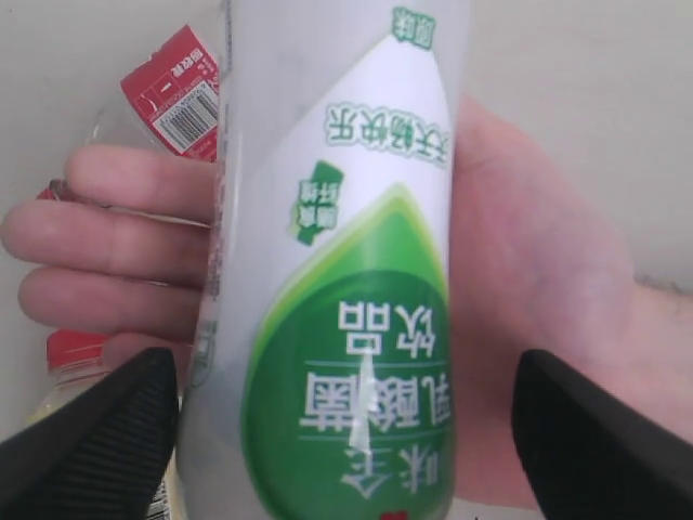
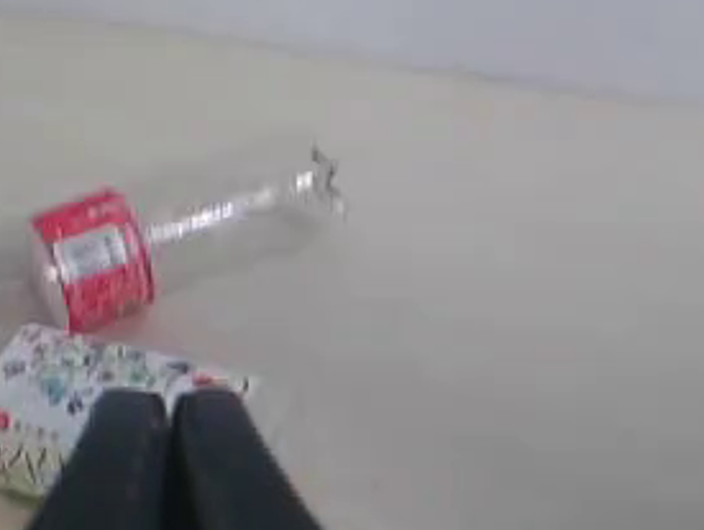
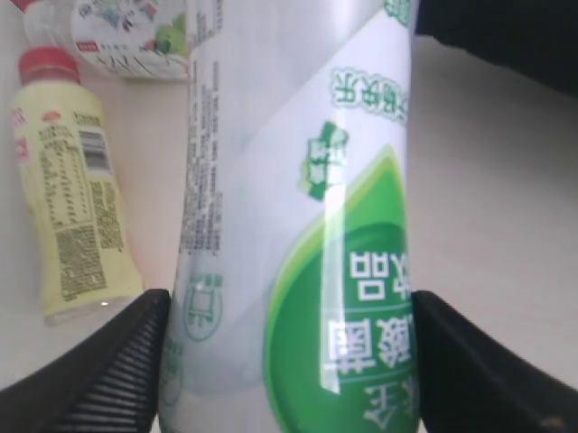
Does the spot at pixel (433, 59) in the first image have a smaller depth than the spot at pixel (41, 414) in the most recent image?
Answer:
no
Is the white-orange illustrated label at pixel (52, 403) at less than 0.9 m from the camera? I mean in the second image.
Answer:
yes
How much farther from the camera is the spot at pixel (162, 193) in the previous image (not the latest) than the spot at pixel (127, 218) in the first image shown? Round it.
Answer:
0.49 m
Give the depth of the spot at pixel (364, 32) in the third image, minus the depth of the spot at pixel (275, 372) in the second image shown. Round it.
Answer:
-0.51 m
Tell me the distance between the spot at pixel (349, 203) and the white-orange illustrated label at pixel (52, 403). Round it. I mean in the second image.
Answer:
0.25 m
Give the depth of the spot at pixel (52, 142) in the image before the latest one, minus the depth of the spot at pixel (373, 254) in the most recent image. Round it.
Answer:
0.67 m
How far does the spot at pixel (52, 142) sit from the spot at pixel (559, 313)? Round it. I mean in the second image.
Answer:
0.32 m
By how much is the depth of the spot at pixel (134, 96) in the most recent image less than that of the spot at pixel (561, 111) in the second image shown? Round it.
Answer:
0.42 m
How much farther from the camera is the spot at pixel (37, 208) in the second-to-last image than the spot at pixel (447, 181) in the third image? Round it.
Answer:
0.41 m
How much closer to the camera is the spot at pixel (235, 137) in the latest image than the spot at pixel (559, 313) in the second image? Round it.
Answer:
0.54 m
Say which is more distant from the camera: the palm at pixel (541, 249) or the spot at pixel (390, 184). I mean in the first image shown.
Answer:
the palm at pixel (541, 249)
